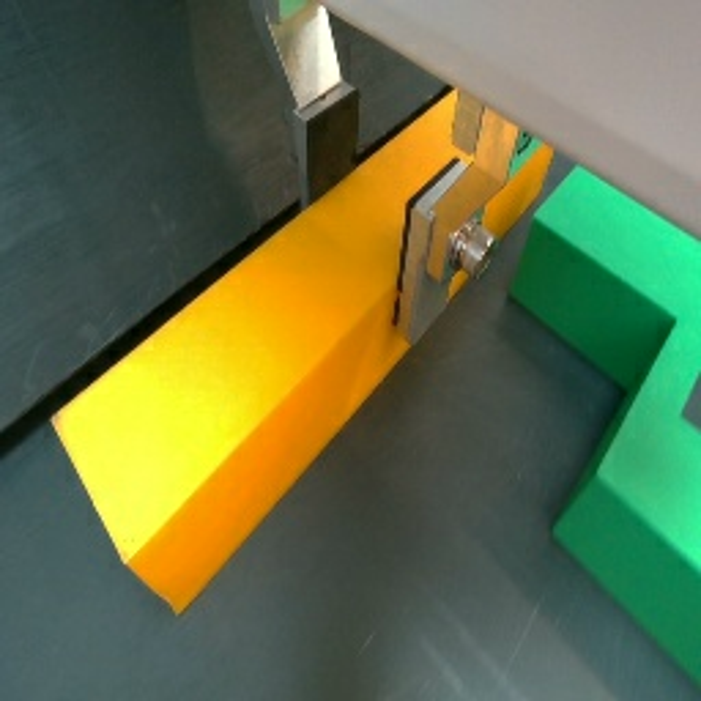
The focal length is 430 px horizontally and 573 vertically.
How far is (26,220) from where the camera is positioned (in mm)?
137

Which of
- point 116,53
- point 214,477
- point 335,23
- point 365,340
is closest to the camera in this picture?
point 214,477

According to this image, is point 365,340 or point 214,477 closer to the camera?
point 214,477

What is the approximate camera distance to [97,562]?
124 millimetres

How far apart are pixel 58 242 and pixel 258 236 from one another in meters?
0.074

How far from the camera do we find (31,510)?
0.430ft

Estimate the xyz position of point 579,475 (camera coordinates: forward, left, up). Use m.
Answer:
(0.137, -0.076, -0.029)

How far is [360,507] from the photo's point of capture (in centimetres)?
13.2

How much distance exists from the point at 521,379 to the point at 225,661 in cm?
11.8

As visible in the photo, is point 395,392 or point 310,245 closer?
point 310,245

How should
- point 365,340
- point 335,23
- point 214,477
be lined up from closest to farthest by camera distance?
point 214,477 → point 365,340 → point 335,23

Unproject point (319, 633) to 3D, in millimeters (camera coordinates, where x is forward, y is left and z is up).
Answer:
(115, 6, -57)

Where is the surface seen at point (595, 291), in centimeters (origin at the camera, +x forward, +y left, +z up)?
(14.4, -8.6, 1.6)

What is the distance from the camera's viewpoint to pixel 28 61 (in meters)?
0.136

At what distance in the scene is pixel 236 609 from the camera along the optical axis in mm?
118

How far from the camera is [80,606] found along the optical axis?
11.8cm

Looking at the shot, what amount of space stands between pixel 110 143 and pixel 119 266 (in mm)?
32

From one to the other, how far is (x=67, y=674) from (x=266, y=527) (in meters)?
0.057

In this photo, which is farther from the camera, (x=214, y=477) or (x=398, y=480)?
(x=398, y=480)

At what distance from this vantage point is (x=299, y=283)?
4.87 inches

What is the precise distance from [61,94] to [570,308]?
0.184m

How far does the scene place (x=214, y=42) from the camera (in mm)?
169

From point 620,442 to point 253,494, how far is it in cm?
9.6
